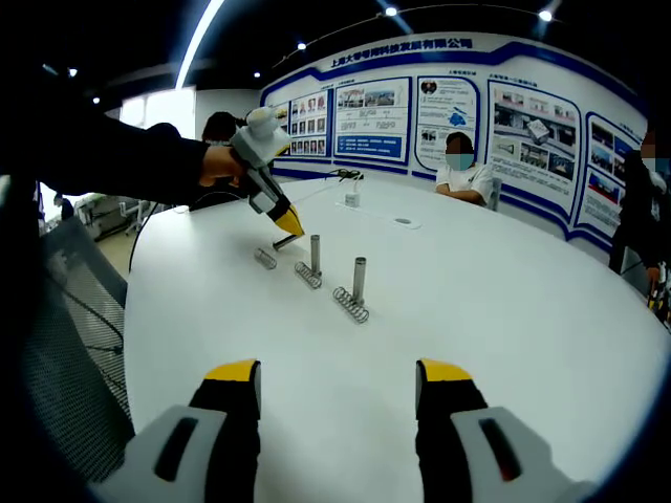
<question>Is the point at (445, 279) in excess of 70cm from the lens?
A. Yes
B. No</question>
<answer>B.</answer>
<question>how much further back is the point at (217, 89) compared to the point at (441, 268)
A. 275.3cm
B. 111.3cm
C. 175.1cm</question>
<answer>A.</answer>
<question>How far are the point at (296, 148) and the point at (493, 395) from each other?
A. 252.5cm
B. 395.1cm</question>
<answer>B.</answer>
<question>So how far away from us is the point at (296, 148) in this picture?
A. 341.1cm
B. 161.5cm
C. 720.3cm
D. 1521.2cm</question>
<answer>A.</answer>
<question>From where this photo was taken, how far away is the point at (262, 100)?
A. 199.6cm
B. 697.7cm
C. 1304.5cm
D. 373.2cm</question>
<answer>D.</answer>
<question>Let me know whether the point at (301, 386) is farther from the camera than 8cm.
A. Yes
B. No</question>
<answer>A.</answer>
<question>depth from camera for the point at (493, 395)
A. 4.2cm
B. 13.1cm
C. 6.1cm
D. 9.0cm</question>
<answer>B.</answer>
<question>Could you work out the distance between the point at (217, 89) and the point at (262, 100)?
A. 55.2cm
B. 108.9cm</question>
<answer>B.</answer>
